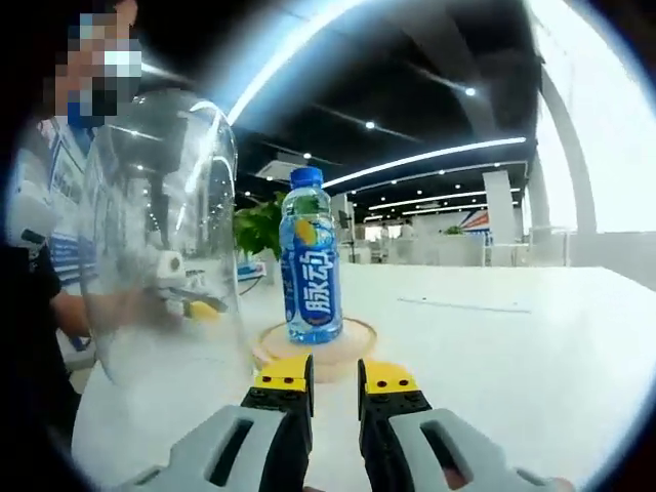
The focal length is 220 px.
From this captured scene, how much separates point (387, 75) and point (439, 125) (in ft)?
4.280

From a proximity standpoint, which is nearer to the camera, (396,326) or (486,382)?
(486,382)

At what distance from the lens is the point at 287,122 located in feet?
9.144

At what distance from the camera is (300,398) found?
0.223 ft

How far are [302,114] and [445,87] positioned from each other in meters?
2.000

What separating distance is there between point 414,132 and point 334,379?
3.726 metres

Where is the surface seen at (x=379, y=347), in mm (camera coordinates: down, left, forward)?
(117, -53, 246)

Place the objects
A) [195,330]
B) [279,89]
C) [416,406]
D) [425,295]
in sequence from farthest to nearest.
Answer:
[279,89], [425,295], [195,330], [416,406]

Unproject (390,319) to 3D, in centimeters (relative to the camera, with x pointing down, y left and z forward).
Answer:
(11.3, -9.0, 35.0)

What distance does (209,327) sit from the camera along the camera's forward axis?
31.4 cm

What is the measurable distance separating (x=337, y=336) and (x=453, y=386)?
15.2cm

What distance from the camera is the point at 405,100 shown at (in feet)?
7.533

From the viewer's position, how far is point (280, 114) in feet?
8.478

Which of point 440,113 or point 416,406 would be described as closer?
point 416,406

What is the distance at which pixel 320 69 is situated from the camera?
1796mm

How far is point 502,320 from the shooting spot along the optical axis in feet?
0.841

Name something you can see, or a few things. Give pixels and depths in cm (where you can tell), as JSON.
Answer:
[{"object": "blue Mizone bottle", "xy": [311, 261], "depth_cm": 23.0}, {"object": "white table", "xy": [513, 349]}, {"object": "clear glass dome cover", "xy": [154, 185]}, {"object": "person", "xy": [41, 308]}]

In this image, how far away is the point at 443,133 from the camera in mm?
2884
